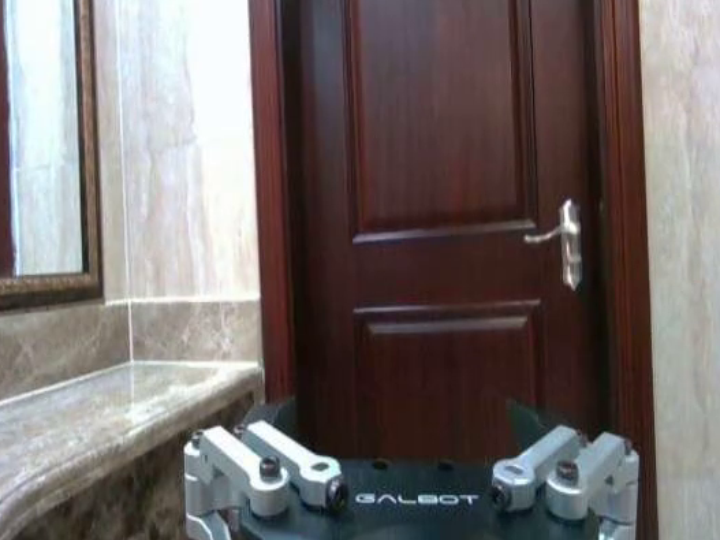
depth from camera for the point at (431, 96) approximately 104.1 centimeters
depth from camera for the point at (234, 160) approximately 109.4 centimeters
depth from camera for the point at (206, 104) approximately 111.0 centimeters
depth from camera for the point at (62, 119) approximately 108.6 centimeters
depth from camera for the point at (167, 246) approximately 113.4 centimeters
